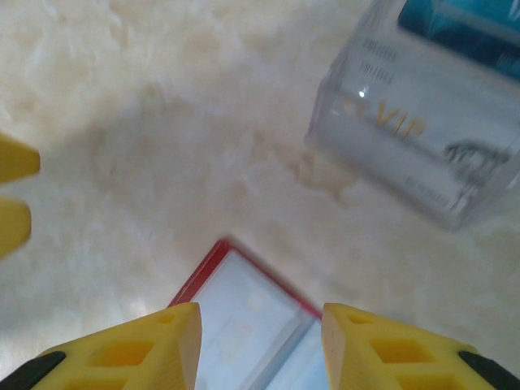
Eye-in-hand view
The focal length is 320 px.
how much further forward from the jaw tips to the card holder at pixel <244, 312>
Answer in cm. Just the number. 7.1
Is the arm lined up on the card holder at pixel <244, 312>, give or take 4 centimeters? Write 1 for yes and 0 for no. 0
